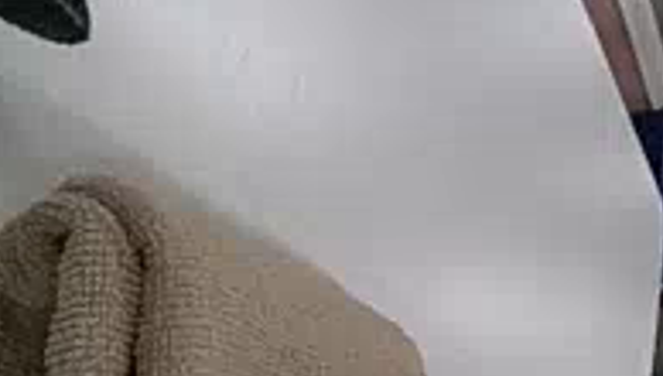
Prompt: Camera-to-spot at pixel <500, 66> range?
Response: Roughly 17.7 inches from the viewpoint.

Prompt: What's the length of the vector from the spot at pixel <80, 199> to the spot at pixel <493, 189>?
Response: It comes to 11.9 inches.

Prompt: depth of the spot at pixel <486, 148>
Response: About 17.1 inches.

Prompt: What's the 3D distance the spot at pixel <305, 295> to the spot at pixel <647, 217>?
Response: approx 24.2 inches

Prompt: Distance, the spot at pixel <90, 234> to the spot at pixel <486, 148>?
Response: My estimate is 11.9 inches.

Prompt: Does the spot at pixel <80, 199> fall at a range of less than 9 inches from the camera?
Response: Yes.

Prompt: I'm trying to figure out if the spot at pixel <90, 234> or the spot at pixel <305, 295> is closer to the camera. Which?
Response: The spot at pixel <90, 234> sits closer.

